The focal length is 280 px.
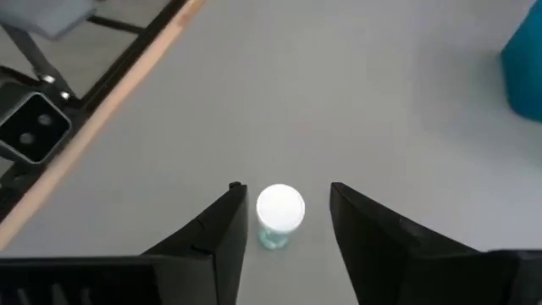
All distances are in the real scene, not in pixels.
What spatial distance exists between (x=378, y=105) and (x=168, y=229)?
0.777 ft

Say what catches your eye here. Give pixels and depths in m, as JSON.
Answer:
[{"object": "white cap", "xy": [279, 207], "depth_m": 0.165}]

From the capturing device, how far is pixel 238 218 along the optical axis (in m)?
0.079

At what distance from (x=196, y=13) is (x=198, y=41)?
0.061 metres

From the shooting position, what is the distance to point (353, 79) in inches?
12.28

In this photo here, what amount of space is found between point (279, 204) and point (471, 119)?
0.816 ft

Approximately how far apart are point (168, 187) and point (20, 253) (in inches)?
4.27

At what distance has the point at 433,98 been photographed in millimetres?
302

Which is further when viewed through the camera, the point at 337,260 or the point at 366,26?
the point at 366,26

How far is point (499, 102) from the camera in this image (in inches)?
11.97

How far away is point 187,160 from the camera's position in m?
0.244

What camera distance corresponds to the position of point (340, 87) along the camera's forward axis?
0.304m

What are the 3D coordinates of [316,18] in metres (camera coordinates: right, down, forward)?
(0.063, -0.185, 0.375)

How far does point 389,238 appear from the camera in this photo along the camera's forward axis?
0.067 metres

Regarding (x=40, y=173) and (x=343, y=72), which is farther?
(x=343, y=72)

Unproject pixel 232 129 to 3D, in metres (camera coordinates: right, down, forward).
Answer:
(-0.036, -0.023, 0.265)

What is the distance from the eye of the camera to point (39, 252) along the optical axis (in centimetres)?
19.6

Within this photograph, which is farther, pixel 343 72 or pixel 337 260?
pixel 343 72
